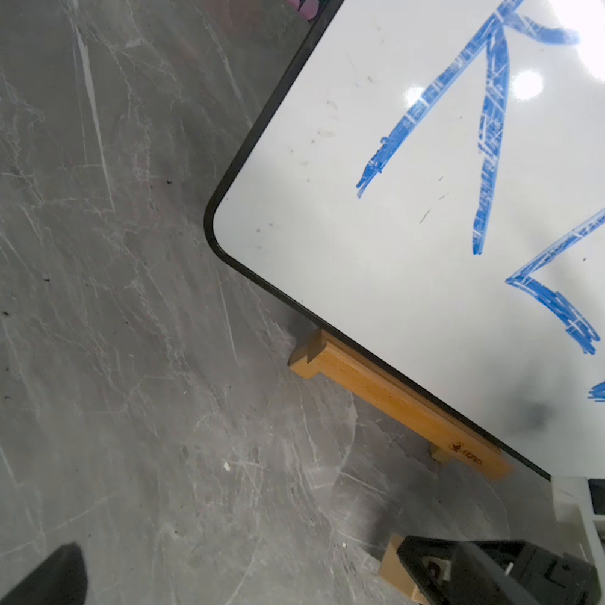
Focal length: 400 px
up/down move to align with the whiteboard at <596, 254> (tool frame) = 2.6 centimeters up
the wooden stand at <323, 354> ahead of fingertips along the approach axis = 16.2 centimeters
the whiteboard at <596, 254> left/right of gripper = right
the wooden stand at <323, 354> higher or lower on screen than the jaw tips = higher
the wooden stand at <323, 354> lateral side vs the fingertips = right
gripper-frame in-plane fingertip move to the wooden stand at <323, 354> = 3.1 centimeters right, 3.8 centimeters down
